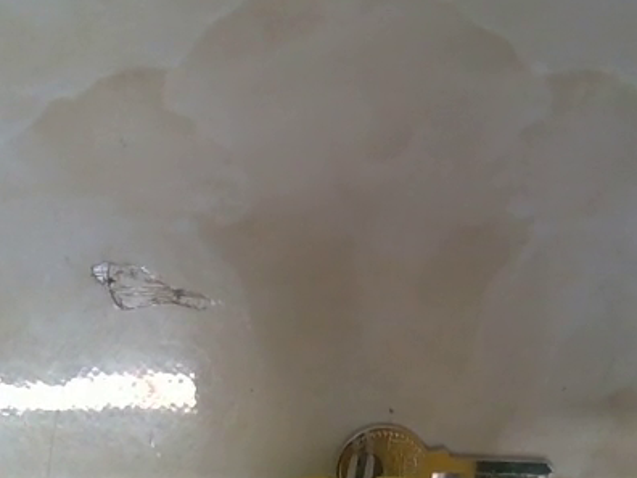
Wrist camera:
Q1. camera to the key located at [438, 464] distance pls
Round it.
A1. About 0.10 m.

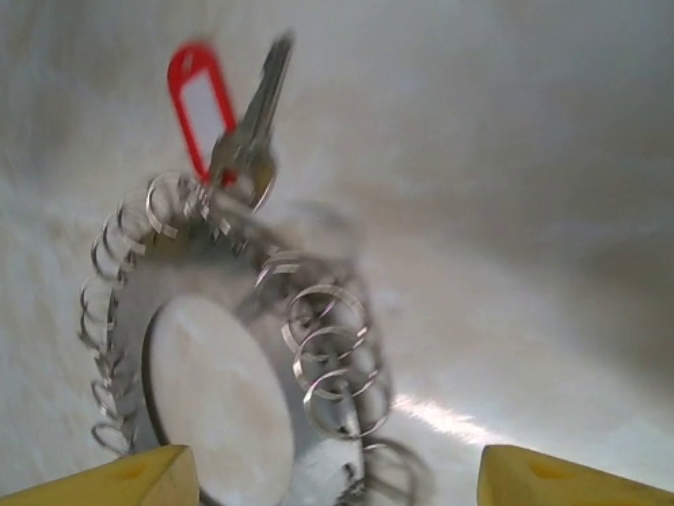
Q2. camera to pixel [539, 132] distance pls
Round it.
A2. About 0.12 m.

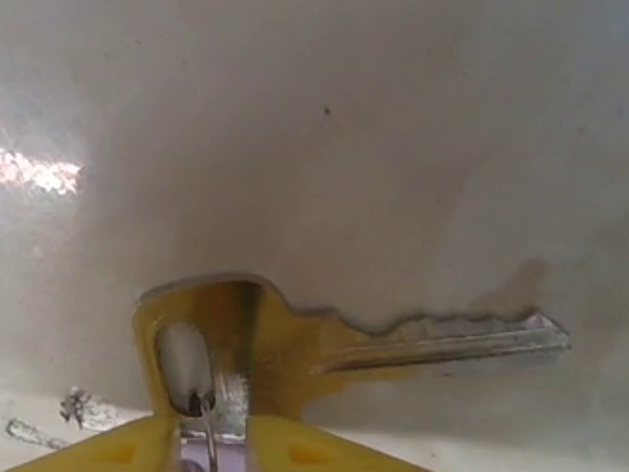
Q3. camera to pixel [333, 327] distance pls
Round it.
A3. About 0.09 m.

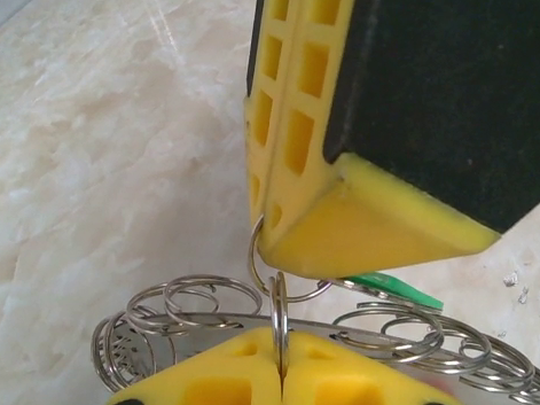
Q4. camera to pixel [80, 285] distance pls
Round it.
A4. About 0.29 m.

